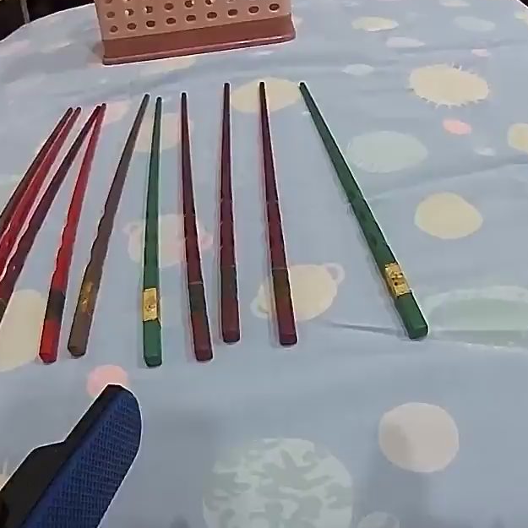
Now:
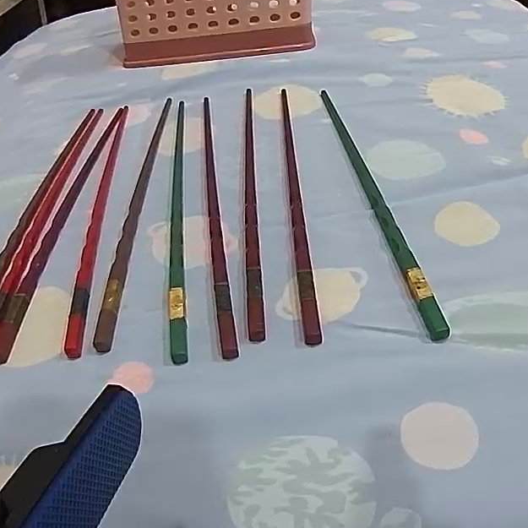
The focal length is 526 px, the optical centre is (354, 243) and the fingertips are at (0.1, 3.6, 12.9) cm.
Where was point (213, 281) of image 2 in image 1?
[187, 281]
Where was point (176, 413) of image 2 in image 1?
[153, 416]
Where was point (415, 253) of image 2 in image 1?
[393, 248]
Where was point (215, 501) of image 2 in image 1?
[191, 506]
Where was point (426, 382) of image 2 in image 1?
[405, 380]
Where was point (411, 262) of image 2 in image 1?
[389, 258]
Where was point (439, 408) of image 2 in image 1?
[419, 408]
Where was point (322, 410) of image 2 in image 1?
[299, 412]
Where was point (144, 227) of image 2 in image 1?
[119, 226]
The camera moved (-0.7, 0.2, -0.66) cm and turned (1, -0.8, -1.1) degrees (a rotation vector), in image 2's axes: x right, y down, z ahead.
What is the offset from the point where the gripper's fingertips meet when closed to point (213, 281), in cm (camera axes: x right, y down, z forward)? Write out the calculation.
Match in image 1: (187, 281)
Lens distortion: too large to triangulate
Depth by eye ≈ 25.0 cm
Right of the camera ≈ -6.9 cm
Down from the camera ≈ 1.9 cm
From the fingertips = (right, down, depth) - fingertips = (-6.9, 1.9, 25.0) - (0.1, 3.6, 12.9) = (-7.0, -1.7, 12.1) cm
Between the fingers? no
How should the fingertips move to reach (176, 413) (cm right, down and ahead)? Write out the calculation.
Match in image 1: (153, 416)
Lens distortion: too large to triangulate
Depth by eye ≈ 19.4 cm
Right of the camera ≈ -7.1 cm
Down from the camera ≈ 6.8 cm
From the fingertips = (right, down, depth) - fingertips = (-7.1, 6.8, 19.4) - (0.1, 3.6, 12.9) = (-7.2, 3.2, 6.5) cm
Between the fingers? no
